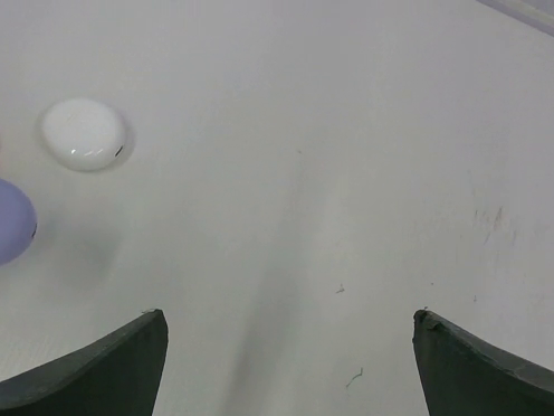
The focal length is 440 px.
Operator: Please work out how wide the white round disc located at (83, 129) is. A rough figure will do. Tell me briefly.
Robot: Somewhere near 48 mm.
